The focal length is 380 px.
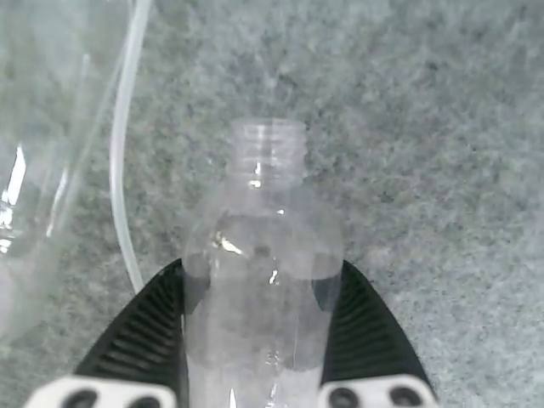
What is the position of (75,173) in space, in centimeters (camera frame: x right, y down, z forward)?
(-5.8, -0.9, 11.0)

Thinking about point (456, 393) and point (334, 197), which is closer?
point (334, 197)

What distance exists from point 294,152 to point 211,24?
1.56 inches

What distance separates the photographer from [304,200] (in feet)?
0.368

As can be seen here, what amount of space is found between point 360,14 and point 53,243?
110mm

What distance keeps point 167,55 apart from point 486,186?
0.101 m

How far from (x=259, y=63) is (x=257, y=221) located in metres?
0.043

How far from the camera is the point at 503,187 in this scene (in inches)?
4.73

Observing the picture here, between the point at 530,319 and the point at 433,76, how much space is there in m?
0.096

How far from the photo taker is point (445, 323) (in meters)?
0.136

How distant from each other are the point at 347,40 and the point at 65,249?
0.336 ft

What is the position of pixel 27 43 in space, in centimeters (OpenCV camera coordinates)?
(-6.4, -4.1, 9.7)

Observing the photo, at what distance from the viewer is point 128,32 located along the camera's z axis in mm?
98

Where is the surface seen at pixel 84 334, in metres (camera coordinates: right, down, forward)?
(-0.065, 0.043, 0.128)

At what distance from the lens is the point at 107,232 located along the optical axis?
0.117 m

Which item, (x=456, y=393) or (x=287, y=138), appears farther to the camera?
(x=456, y=393)

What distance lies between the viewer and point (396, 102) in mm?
109

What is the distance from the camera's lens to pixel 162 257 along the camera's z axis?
0.120 m

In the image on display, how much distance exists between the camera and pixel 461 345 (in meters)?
0.140

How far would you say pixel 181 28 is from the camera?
0.099 meters

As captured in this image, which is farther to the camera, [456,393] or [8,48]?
[456,393]
